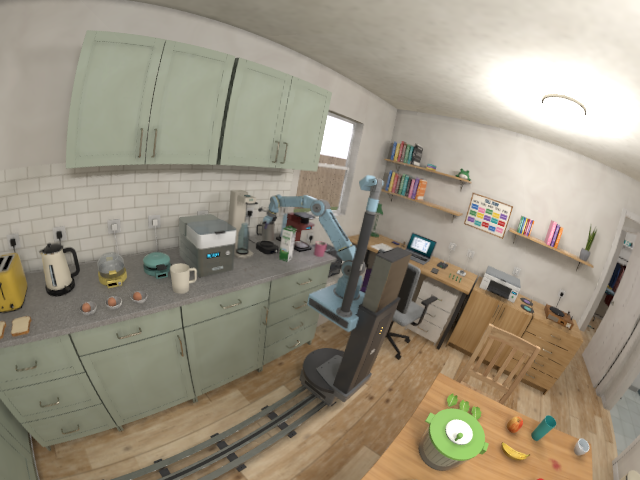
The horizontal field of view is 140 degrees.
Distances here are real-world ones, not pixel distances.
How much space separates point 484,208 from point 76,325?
3431 mm

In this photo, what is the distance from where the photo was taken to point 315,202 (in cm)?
152.8

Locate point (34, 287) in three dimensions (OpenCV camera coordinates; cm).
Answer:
(-146.9, 24.4, 75.2)

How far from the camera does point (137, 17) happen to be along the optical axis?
80.9 centimetres

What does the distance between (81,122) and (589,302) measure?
4242 millimetres

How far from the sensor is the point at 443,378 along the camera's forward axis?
1.107 metres

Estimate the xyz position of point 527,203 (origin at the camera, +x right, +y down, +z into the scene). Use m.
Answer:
(2.223, -0.391, 2.178)

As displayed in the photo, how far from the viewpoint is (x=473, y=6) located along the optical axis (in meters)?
0.628

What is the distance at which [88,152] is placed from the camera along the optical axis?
77.6 centimetres

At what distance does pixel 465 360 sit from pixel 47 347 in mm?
3298

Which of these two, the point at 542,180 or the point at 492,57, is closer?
the point at 492,57

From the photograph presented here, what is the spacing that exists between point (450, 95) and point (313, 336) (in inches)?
97.55

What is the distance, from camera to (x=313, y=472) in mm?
1123

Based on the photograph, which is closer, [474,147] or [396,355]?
[396,355]

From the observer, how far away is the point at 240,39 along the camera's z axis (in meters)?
1.331

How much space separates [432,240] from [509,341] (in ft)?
5.486

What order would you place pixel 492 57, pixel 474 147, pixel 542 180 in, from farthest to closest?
1. pixel 474 147
2. pixel 542 180
3. pixel 492 57

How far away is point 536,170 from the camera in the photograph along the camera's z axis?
2.050 m

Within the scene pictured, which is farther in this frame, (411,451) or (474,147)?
(474,147)

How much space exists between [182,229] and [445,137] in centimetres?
287.1

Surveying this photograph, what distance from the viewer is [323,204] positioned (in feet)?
4.961

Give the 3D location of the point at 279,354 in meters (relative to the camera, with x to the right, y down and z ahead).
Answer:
(-0.321, 0.907, 1.926)

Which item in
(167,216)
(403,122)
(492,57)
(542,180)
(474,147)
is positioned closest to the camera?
(492,57)
